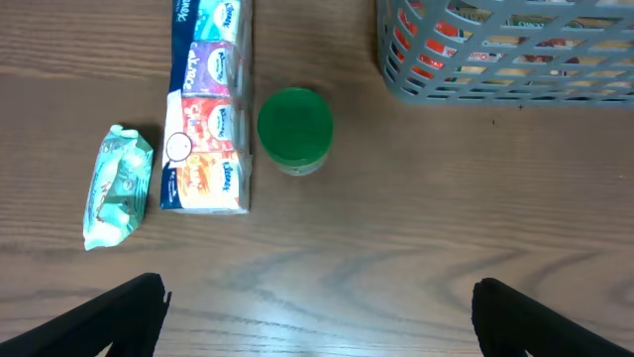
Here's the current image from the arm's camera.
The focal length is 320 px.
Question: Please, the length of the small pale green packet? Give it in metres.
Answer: It's 0.119 m long.

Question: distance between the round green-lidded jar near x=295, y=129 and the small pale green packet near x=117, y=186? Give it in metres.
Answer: ~0.184 m

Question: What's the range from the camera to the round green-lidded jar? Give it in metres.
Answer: Close to 0.276 m.

